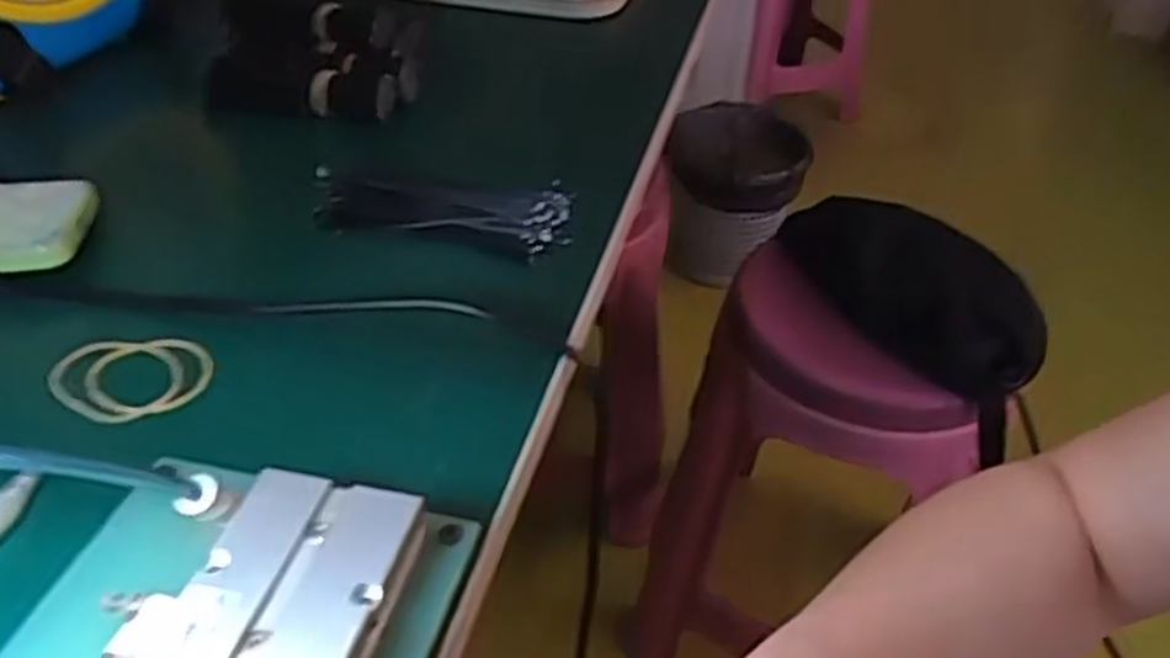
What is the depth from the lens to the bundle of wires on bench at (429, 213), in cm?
48.5
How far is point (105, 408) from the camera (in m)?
0.388
